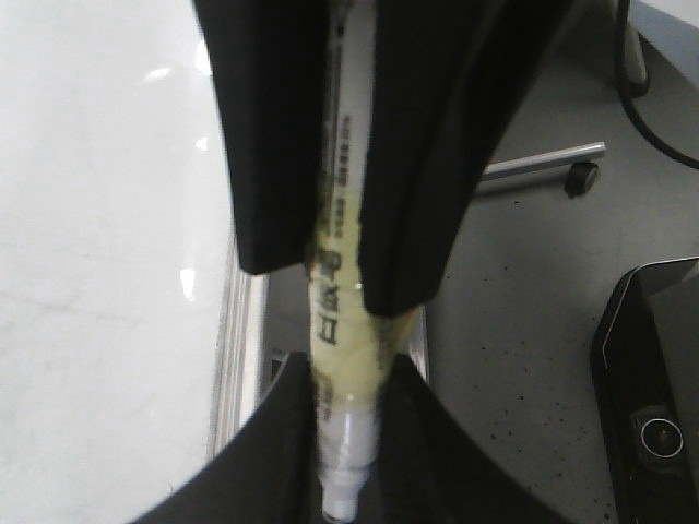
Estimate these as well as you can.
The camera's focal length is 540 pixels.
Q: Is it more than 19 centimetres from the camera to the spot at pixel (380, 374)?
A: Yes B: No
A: B: No
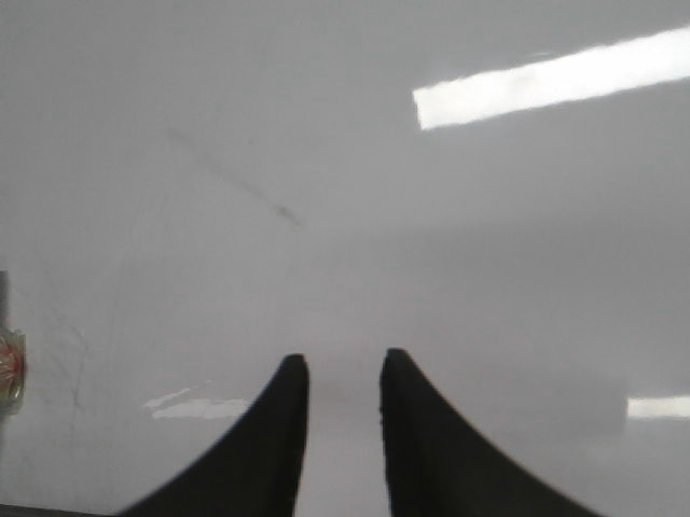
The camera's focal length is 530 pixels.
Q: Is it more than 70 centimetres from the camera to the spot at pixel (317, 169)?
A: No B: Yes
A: A: No
